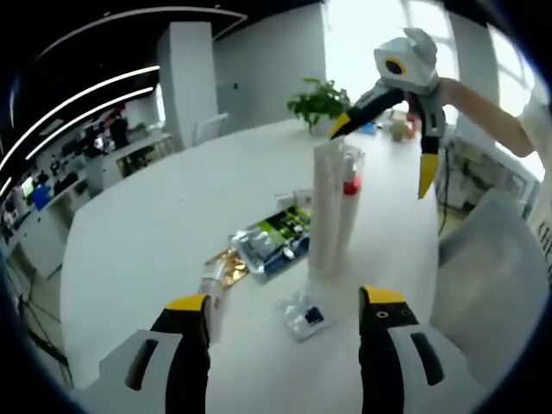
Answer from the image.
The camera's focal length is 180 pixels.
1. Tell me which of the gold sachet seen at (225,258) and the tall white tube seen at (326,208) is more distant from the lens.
gold sachet
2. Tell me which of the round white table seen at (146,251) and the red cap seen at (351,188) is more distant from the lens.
round white table
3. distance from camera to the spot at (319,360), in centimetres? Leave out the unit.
14.8
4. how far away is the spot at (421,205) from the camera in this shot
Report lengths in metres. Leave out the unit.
0.370
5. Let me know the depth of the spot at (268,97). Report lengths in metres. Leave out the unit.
2.637
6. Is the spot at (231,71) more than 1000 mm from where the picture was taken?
yes
